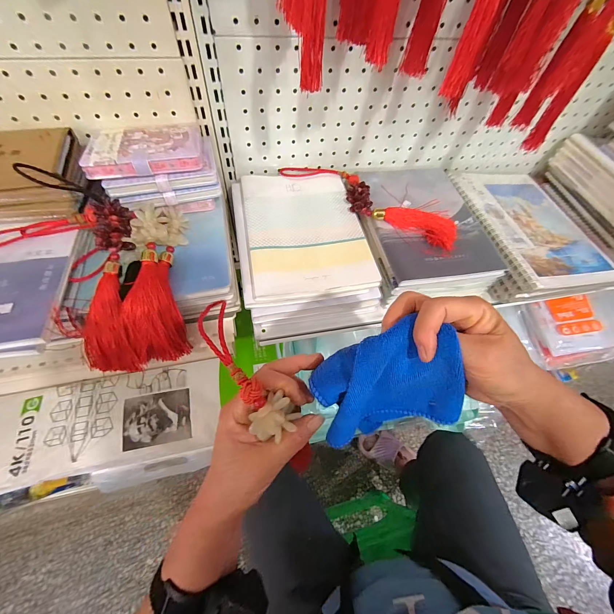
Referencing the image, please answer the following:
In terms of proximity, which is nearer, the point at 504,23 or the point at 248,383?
the point at 248,383

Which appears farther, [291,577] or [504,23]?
[291,577]

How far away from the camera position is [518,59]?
1.181 ft

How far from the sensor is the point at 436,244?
0.45m

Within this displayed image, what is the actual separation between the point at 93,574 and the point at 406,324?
3.814ft

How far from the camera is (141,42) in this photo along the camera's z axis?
351 mm

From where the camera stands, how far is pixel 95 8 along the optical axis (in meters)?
0.32

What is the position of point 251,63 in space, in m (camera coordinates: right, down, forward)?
(-0.073, -0.324, 0.387)

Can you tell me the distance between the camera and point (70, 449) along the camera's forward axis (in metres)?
0.46

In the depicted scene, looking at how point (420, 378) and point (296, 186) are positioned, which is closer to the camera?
point (420, 378)

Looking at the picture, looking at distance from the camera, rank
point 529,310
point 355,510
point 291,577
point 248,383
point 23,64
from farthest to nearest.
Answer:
point 355,510
point 529,310
point 291,577
point 23,64
point 248,383

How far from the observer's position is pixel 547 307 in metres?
0.73

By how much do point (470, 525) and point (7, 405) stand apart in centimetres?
83.4

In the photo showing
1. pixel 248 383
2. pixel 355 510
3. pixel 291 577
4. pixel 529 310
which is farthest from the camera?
pixel 355 510

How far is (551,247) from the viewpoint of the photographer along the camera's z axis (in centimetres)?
49.9

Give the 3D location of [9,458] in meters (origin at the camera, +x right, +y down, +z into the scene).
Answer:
(-0.470, 0.239, 0.461)

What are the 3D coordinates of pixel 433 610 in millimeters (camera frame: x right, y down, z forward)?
(121, 291, 280)

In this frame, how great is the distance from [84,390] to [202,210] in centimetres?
38.1

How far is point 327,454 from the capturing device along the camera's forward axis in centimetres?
100.9

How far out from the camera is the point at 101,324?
1.088 feet

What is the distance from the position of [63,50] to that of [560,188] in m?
0.86

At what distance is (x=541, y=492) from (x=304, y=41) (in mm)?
456

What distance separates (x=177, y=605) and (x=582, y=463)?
0.35 m
